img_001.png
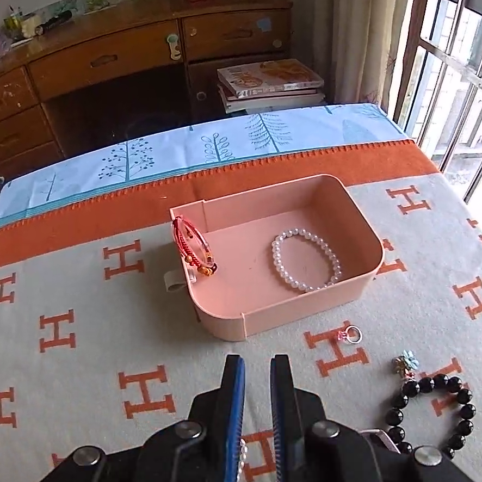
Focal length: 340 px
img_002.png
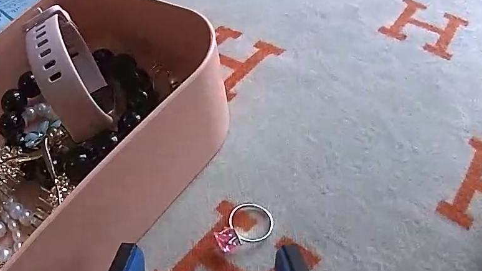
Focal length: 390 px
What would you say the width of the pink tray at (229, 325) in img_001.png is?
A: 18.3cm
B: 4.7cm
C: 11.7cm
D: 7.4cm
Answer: A: 18.3cm
